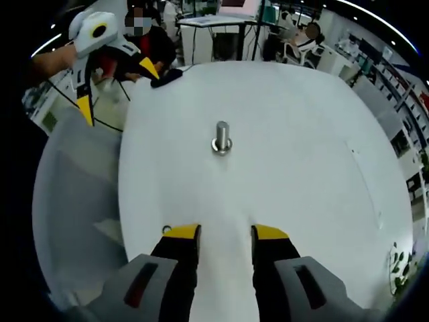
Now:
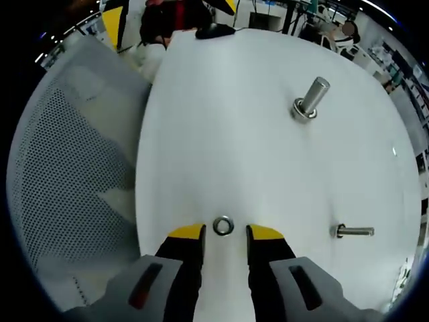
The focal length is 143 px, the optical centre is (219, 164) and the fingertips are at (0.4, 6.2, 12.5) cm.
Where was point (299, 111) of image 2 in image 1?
[215, 148]
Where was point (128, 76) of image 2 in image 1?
[104, 133]
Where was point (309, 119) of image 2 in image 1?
[226, 151]
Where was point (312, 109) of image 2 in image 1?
[226, 143]
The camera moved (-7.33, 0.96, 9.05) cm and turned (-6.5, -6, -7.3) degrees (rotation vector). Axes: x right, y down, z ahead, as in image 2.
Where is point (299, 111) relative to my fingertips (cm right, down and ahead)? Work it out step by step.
In image 1: (215, 148)
Lens distortion: too large to triangulate
Depth ≈ 14.7 cm
Right of the camera ≈ 9.8 cm
Down from the camera ≈ -6.5 cm
Offset = (right, down, depth) - fingertips = (9.8, -6.5, 14.7) - (0.4, 6.2, 12.5) = (9.4, -12.7, 2.2) cm
Would the fingertips close on that exact spot? no
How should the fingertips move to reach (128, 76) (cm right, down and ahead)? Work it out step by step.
In image 1: (104, 133)
Lens distortion: too large to triangulate
Depth ≈ 15.6 cm
Right of the camera ≈ -14.1 cm
Down from the camera ≈ -13.5 cm
Offset = (right, down, depth) - fingertips = (-14.1, -13.5, 15.6) - (0.4, 6.2, 12.5) = (-14.5, -19.7, 3.1) cm
Would the fingertips close on that exact spot? no
